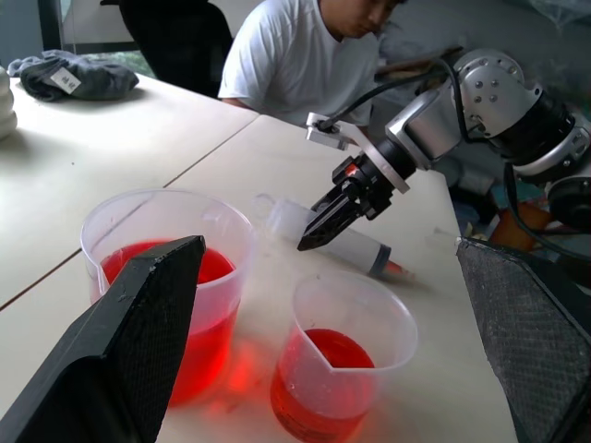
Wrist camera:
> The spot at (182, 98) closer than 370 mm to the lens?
no
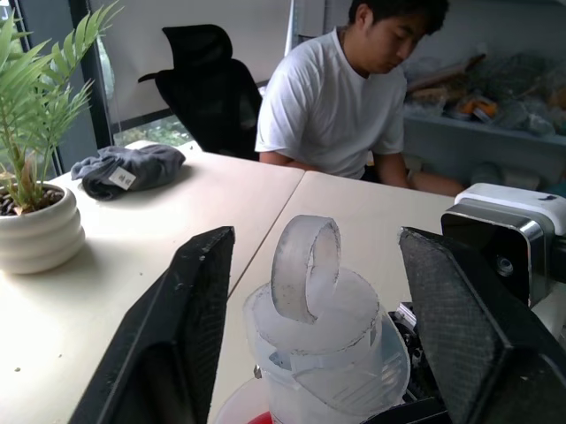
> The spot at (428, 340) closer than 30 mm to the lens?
no
